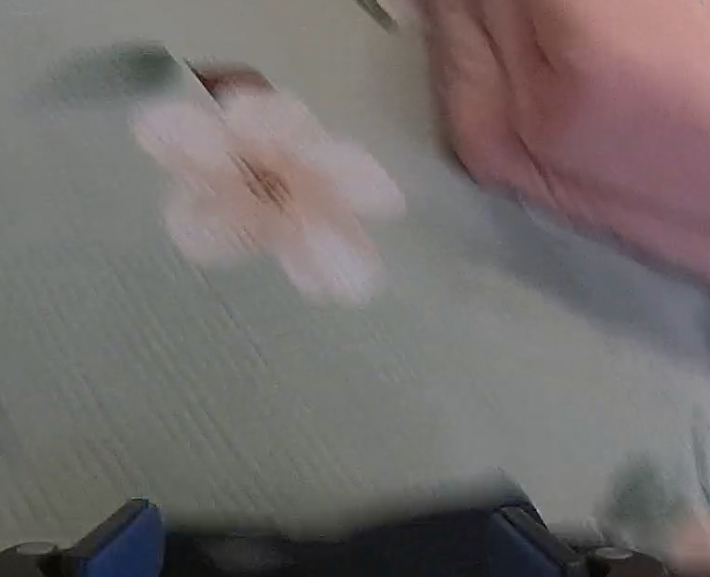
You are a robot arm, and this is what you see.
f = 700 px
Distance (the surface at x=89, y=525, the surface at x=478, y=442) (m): 0.235
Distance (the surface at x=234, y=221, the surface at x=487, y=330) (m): 0.189
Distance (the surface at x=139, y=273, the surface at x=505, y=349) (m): 0.254
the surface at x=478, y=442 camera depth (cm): 41.1
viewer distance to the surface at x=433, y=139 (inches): 24.7
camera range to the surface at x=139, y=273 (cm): 37.4
